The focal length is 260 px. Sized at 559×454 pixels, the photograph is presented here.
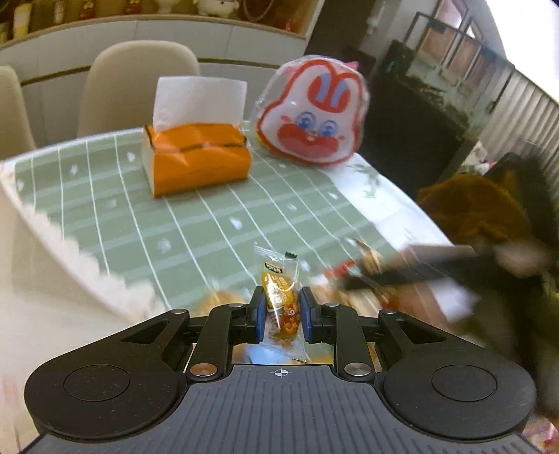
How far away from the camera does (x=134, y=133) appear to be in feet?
1.183

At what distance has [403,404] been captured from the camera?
0.145ft

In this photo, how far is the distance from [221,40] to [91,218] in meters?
1.038

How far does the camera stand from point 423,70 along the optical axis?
1700 mm

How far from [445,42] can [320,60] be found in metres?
2.969

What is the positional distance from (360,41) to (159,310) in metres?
2.574

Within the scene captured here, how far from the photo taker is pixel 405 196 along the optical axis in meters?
0.529

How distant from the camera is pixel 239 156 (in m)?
0.369

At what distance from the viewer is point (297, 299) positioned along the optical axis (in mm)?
136

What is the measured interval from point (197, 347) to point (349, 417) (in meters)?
0.048

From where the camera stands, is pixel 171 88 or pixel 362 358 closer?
pixel 362 358

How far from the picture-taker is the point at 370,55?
1794mm

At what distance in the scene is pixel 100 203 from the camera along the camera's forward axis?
28.7cm

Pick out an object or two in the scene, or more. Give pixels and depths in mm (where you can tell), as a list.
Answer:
- green checked desk (147, 217): 300 mm
- small clear yellow snack packet (280, 293)

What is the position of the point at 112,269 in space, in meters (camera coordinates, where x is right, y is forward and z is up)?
(-0.182, 0.239, -0.041)

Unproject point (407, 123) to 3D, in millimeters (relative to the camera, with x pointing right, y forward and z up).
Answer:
(1034, 1818, 881)

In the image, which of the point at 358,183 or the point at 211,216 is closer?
the point at 211,216

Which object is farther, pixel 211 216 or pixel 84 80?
pixel 84 80
